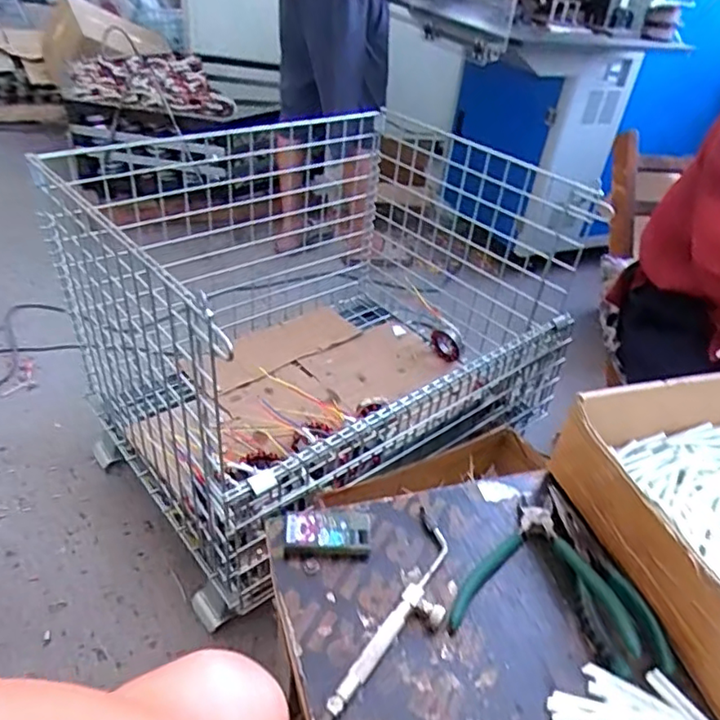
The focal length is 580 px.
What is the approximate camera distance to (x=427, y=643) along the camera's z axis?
0.409m

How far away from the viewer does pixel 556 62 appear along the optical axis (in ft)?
4.968

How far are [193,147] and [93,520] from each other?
44.48 inches

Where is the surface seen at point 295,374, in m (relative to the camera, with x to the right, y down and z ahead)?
(-0.148, 0.033, 1.335)

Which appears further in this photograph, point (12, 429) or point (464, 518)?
point (12, 429)

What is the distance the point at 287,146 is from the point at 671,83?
1141 mm

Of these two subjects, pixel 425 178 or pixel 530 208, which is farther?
pixel 425 178

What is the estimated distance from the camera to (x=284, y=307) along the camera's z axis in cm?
149.3

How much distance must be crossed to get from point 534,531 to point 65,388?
126.2cm

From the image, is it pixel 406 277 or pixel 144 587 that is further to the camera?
pixel 406 277

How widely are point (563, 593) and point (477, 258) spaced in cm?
93.4

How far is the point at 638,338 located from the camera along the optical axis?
1030 millimetres

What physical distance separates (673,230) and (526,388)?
39.7cm

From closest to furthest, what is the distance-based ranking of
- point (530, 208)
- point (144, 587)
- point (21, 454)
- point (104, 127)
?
1. point (144, 587)
2. point (530, 208)
3. point (21, 454)
4. point (104, 127)

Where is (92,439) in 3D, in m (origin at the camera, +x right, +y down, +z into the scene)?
(-0.577, 0.172, 1.261)

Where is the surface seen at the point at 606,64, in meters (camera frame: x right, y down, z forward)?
(0.683, -0.818, 1.622)

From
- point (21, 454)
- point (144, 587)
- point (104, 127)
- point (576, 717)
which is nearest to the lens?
point (576, 717)

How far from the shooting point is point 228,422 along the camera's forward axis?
116.0cm

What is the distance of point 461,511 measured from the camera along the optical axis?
1.659 feet

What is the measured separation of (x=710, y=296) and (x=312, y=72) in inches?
50.00

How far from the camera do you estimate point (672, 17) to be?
149.8 centimetres

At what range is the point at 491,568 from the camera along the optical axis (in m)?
0.463

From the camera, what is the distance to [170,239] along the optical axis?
1196 mm
